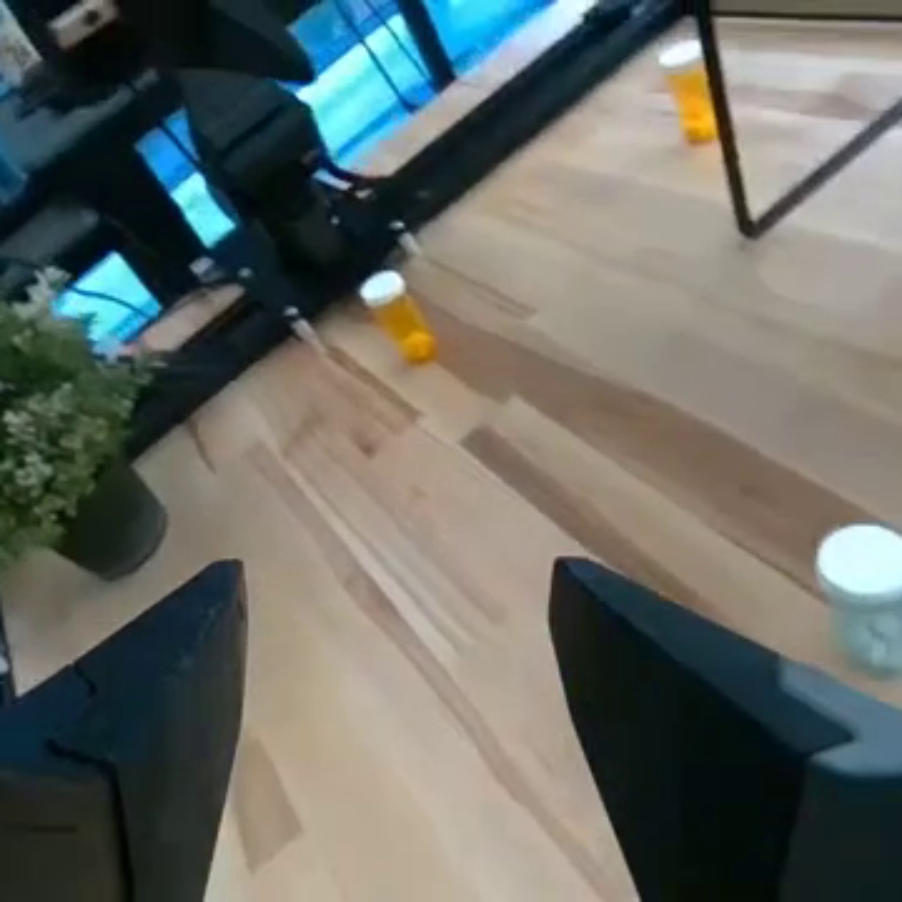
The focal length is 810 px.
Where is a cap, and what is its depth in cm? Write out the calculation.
Pixel: (865, 562)
Endpoints: (868, 524), (868, 605)
Apparent span = 605 - 524 = 81 px
True span ~ 2.6 cm
Depth = focal length * true span / apparent span = 810 * 2.6 / 81 = 26.0 cm
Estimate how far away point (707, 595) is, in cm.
34.0
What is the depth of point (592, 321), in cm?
48.3
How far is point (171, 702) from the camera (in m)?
0.071
